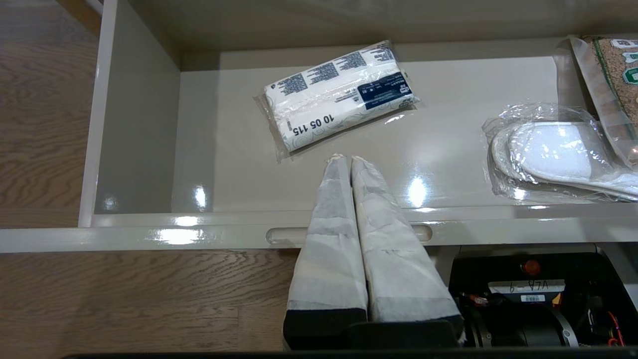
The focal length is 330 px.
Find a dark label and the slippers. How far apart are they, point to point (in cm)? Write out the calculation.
Dark label: at (386, 91), depth ≈ 43.7 cm
Slippers: at (553, 154), depth ≈ 42.1 cm
Difference across the image ≈ 23.2 cm
Depth difference = 43.7 - 42.1 = 1.6 cm
Straight-line distance = sqrt(difference across the image^2 + depth difference^2) = sqrt(23.2^2 + 1.6^2) = 23.3 cm
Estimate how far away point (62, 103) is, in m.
0.944
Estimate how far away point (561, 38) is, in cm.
48.1
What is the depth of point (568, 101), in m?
0.463
